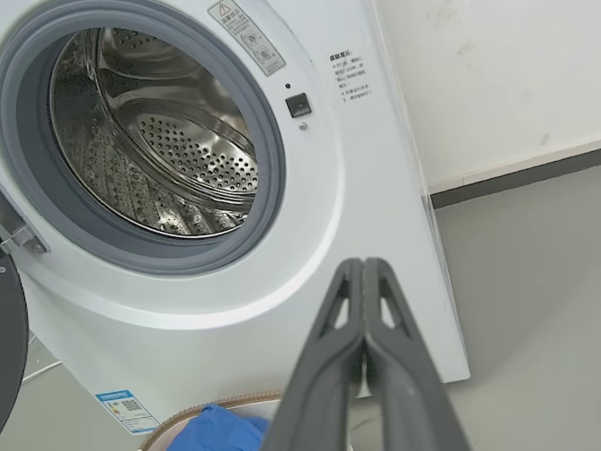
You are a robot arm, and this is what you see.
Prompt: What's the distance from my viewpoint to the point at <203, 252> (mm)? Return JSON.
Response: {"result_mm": 608}

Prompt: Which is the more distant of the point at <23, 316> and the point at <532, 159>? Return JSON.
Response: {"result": "point at <532, 159>"}

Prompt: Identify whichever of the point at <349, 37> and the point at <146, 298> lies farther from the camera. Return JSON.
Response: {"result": "point at <146, 298>"}

